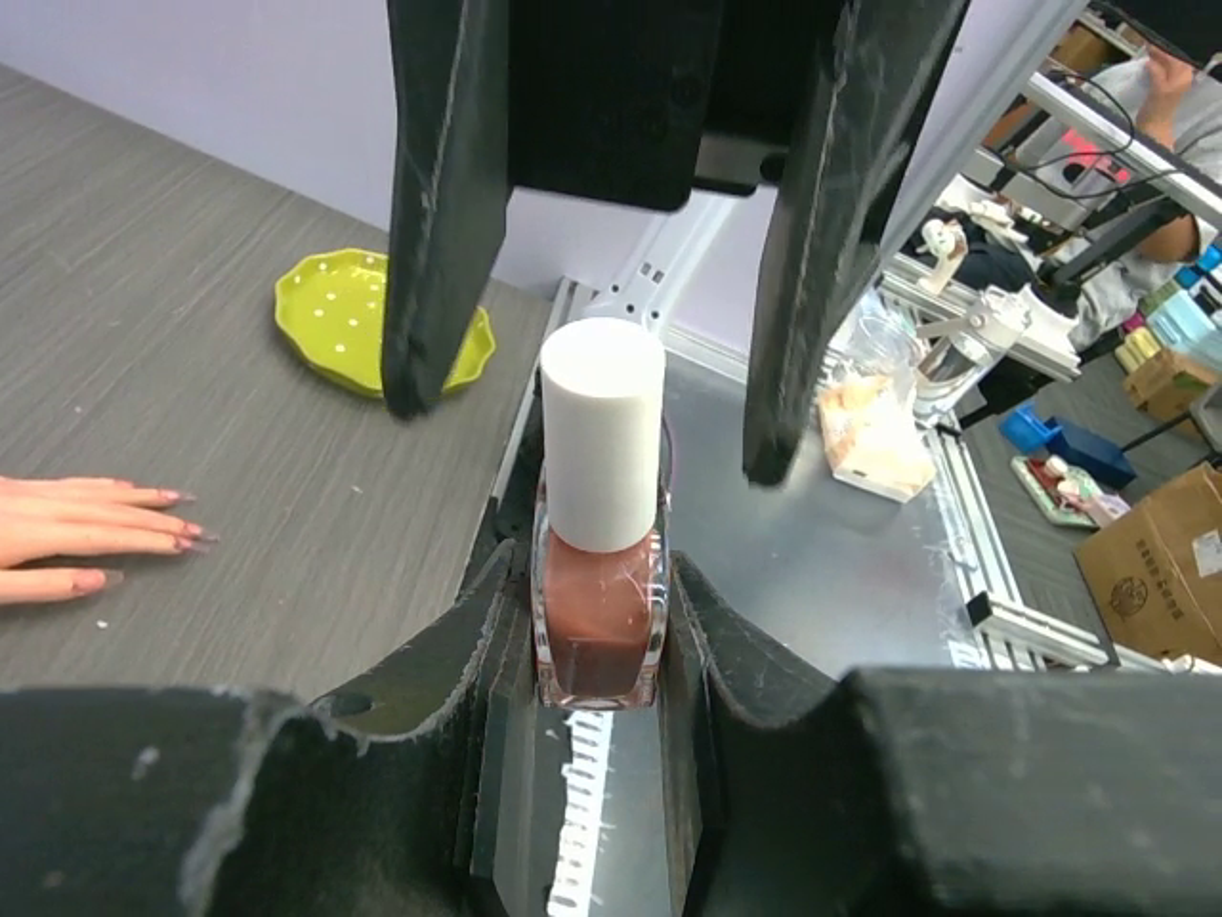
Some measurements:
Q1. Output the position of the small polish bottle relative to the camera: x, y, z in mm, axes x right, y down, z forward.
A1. (-2, 14, 106)

